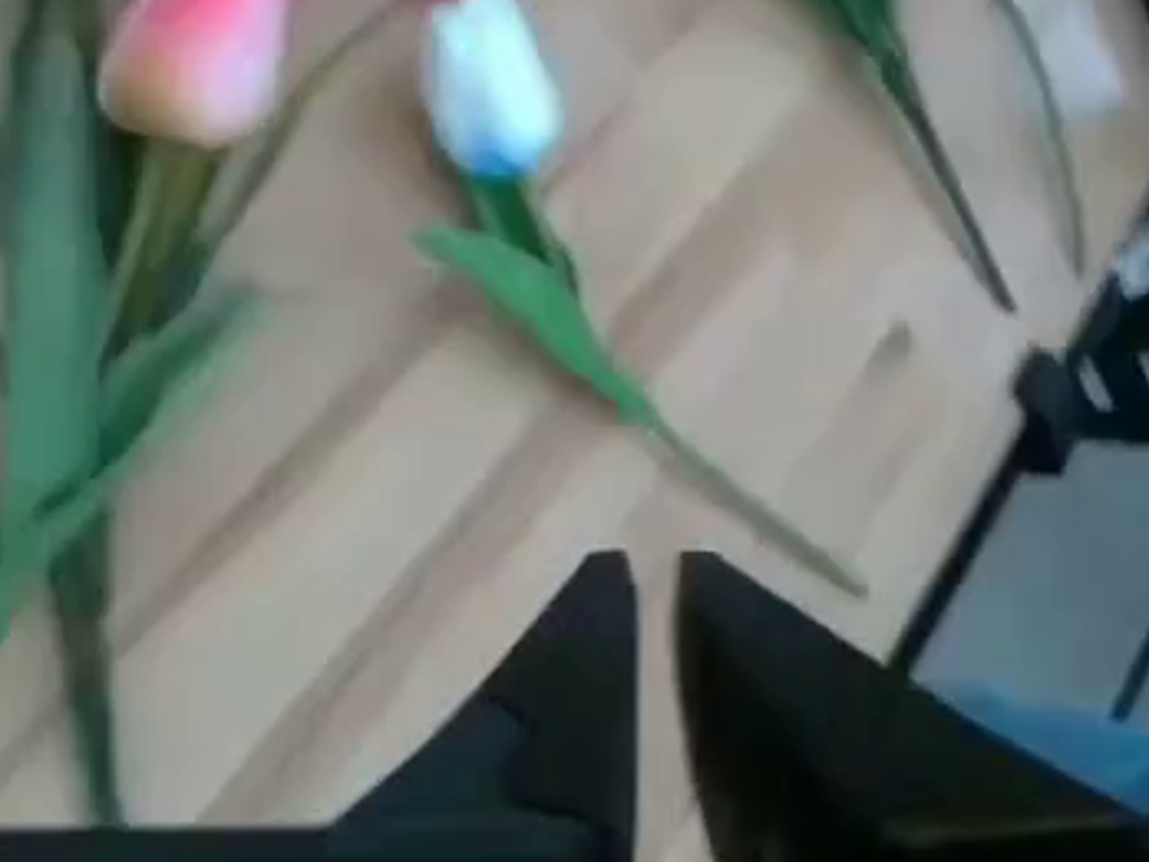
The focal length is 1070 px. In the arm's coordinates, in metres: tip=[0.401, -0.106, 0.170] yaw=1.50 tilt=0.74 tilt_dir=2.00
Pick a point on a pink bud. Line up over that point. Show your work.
Pink bud: pixel (196, 37)
Going straight down, the gripper lands at: (126, 468)
Error right in the picture ≈ 0.006 m
Error up in the picture ≈ 0.091 m
Picture right, in the arm's axes = (cos(yaw), sin(yaw)) = (cos(1.50), sin(1.50)) = (0.071, 0.997)
Picture up, in the arm's axes = (-sin(yaw), cos(yaw)) = (-0.997, 0.071)
Move = error right × picture right + error up × picture up = 0.006 × (0.071, 0.997) + 0.091 × (-0.997, 0.071) = (-0.090, 0.012) m
Goal = tip + move = (0.401, -0.106) + (-0.090, 0.012) = (0.311, -0.094) m
Distance to move = √((-0.090)² + 0.012²) = 0.091 m
Lined up already (within 0.02 m)? 0.091 ≥ 0.02, so no
